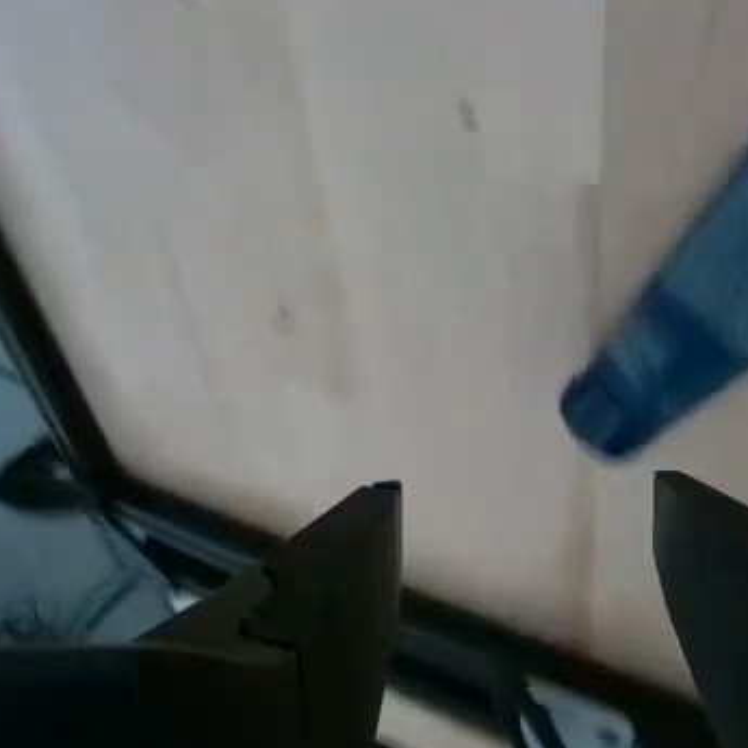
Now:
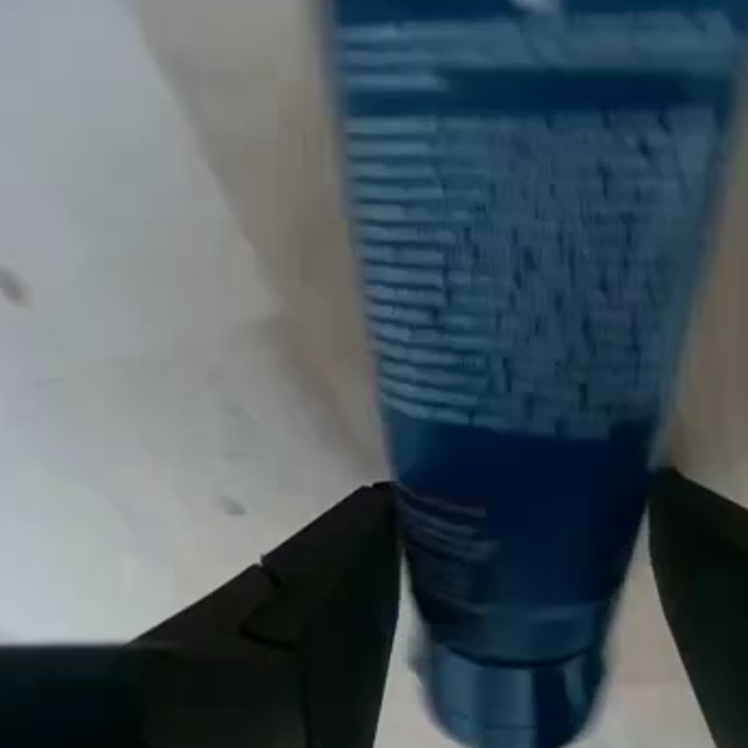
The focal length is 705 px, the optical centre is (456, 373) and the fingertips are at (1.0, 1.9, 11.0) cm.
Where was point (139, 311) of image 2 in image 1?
[522, 151]
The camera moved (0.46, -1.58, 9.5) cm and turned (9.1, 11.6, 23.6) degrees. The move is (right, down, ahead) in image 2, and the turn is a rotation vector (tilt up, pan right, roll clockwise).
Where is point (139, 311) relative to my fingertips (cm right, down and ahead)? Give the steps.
Same point in image 1: (522, 151)
Lens distortion: small
Corrected for the turn = (522, 151) rotated by (-9.1, -11.6, -23.6) degrees = (313, 286)
Disparity in x = 313 - 139 = 174 px
Pixels from centre = 313 - 456 = -143 px
Depth = (focal length * move right - pixels from centre * move ahead) / disparity = (705 * 0.46 - (-143) * 9.5) / 174 = (324.3 - (-1358.5)) / 174 = 1682.8 / 174 = 9.7 cm
Right of the camera = (x - centre x) * depth / focal length = (139 - 456) * 9.7 / 705 = -4.4 cm
Down from the camera = (y - centre y) * depth / focal length = (311 - 373) * 9.7 / 705 = -0.9 cm
From the fingertips = (right, down, depth) - fingertips = (-4.4, -0.9, 9.7) - (1.0, 1.9, 11.0) = (-5.4, -2.8, -1.3) cm
Between the fingers? no
